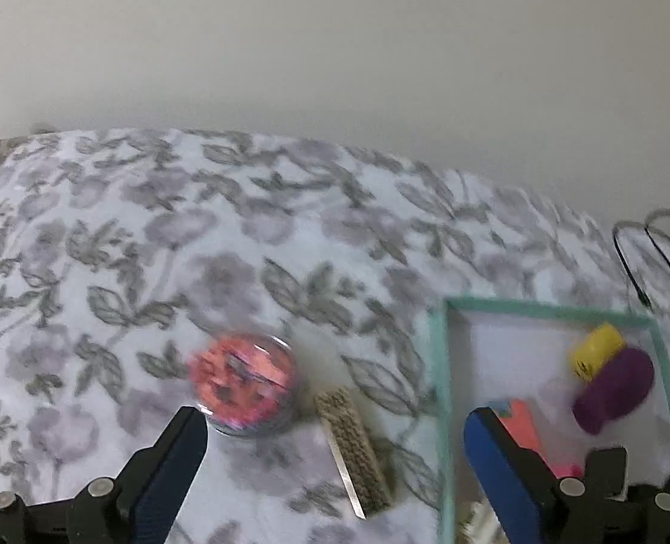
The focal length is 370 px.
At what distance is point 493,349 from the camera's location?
0.806 feet

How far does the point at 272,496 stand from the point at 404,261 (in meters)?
0.20

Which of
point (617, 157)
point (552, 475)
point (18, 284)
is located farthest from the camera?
point (617, 157)

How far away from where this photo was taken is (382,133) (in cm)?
39.5

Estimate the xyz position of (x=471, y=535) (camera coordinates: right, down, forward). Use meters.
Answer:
(0.071, 0.133, 0.145)

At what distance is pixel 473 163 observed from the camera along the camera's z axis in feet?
1.30

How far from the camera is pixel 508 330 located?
0.837ft

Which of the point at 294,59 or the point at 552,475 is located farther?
the point at 294,59

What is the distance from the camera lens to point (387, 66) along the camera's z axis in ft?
1.11

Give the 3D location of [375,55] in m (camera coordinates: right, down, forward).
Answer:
(0.041, -0.223, 0.332)

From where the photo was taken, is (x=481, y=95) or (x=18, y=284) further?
(x=481, y=95)

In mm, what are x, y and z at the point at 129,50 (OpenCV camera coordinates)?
(-251, -285, 348)

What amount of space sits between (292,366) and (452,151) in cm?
30.8

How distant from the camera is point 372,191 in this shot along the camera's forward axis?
340mm

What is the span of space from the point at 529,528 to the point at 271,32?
16.69 inches

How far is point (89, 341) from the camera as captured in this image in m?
0.23

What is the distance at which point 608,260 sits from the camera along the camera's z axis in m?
0.32

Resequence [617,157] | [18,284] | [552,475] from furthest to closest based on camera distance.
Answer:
[617,157]
[18,284]
[552,475]

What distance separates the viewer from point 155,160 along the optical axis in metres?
0.36

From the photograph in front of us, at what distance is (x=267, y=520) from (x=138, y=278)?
0.661 ft

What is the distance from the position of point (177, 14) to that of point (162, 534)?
454 millimetres

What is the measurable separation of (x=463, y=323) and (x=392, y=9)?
0.30m
